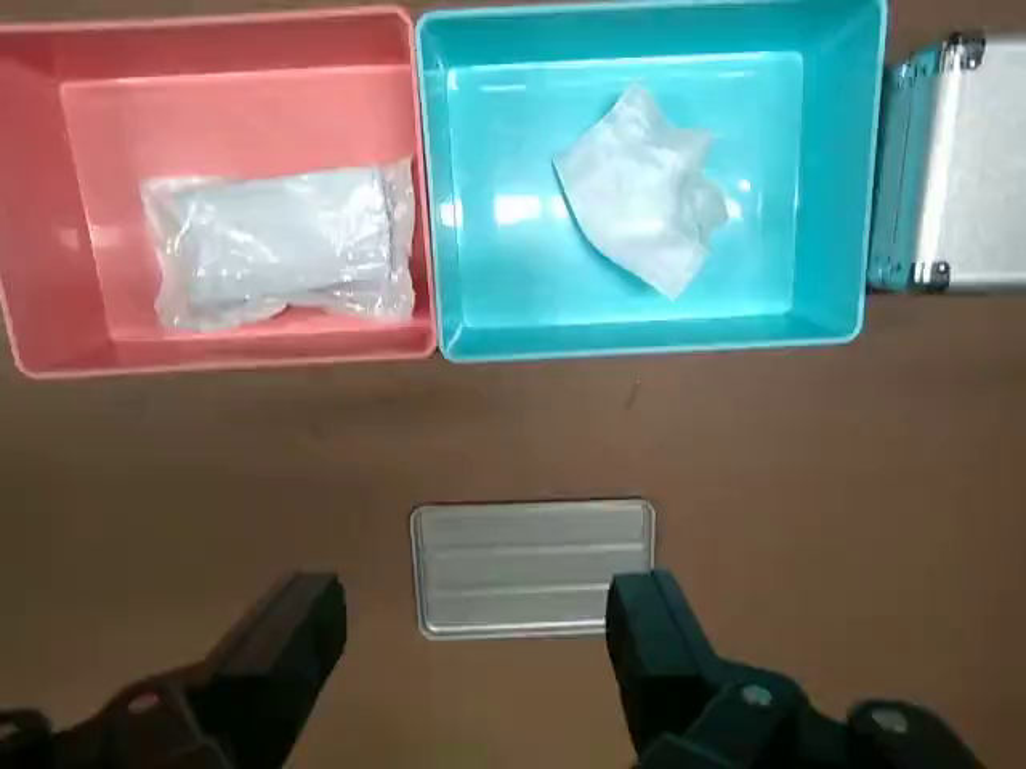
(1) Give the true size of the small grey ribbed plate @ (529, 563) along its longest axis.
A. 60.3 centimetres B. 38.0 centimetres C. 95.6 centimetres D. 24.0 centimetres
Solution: D
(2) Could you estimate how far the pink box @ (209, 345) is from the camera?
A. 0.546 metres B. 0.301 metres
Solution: A
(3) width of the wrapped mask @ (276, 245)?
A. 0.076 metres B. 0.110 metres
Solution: B
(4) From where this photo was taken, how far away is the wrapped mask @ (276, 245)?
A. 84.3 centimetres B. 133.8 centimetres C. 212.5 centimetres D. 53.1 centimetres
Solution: D
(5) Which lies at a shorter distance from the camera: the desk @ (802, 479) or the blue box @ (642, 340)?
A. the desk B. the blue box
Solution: B
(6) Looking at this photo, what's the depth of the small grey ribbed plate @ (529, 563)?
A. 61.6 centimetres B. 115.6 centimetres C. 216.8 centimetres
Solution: A
